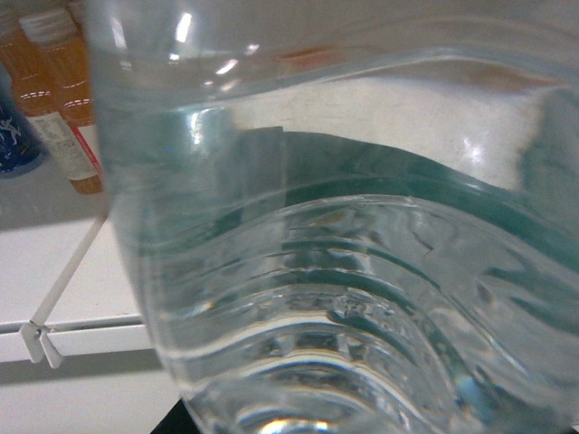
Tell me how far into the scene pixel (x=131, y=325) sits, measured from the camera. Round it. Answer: 30 cm
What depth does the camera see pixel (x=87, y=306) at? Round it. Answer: 32 cm
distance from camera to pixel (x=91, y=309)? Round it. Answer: 31 cm
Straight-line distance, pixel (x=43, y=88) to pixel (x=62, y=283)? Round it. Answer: 20 cm
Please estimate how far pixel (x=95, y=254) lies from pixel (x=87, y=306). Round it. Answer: 7 cm
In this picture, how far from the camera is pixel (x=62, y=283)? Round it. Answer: 34 cm
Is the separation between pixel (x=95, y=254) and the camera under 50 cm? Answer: yes
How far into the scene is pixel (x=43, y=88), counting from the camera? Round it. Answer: 37 cm
